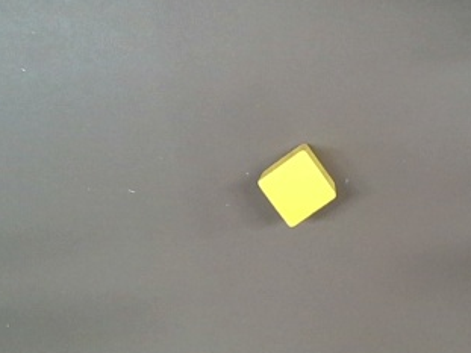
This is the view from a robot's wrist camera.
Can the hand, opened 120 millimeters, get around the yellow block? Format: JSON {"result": true}
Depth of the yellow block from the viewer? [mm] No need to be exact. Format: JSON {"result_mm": 488}
